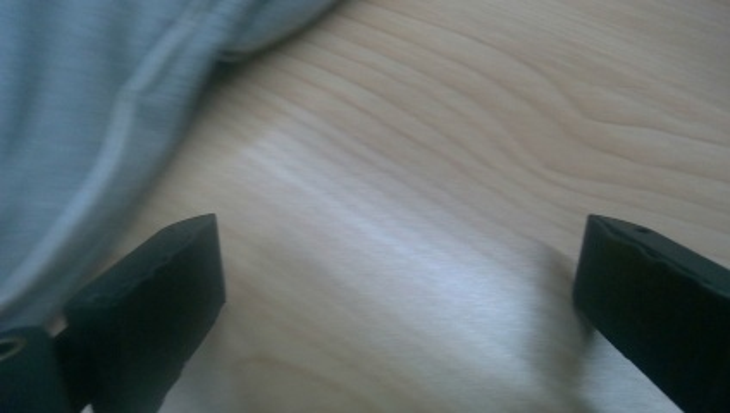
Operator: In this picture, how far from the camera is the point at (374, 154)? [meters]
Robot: 0.119
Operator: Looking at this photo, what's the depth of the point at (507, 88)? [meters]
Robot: 0.128
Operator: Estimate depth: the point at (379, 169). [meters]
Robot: 0.116
